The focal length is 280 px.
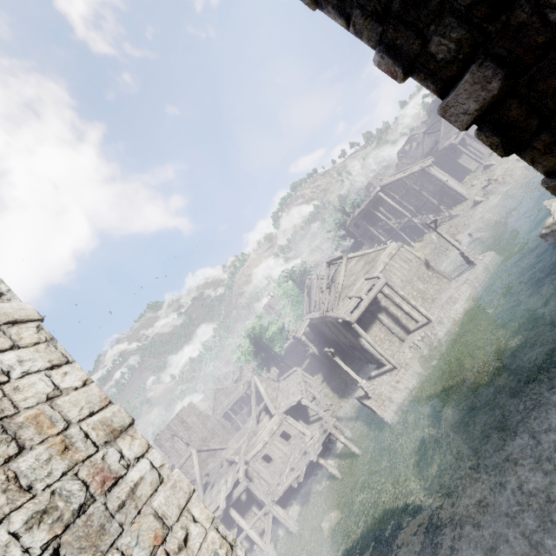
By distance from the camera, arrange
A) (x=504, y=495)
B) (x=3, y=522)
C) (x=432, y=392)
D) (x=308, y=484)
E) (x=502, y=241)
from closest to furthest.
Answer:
(x=3, y=522) → (x=504, y=495) → (x=432, y=392) → (x=308, y=484) → (x=502, y=241)

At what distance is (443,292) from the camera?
24.2 metres

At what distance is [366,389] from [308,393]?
12464 mm

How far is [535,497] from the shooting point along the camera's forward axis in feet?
30.1

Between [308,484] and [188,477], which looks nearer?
[308,484]

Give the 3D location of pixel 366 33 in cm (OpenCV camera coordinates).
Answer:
(89, -247, 281)

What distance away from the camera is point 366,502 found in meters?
16.0

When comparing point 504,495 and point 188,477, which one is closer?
point 504,495

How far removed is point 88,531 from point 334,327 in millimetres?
25573

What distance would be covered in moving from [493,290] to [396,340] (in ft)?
25.7

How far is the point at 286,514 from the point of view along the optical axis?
20.1 meters

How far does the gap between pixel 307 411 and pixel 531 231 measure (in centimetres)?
2391

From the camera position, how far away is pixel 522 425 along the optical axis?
11.3 m

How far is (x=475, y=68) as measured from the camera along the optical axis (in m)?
2.27

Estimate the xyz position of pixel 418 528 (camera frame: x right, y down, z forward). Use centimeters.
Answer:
(612, 1093, 1212)

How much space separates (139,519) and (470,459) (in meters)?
14.9

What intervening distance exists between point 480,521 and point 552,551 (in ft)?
8.39

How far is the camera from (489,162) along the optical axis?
35750 mm

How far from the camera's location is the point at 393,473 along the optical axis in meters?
15.8

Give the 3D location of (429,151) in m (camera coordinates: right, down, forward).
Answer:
(27.01, -22.52, 49.53)

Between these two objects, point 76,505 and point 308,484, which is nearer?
point 76,505

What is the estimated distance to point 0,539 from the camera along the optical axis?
186 cm

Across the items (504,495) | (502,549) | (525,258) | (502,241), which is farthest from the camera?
(502,241)
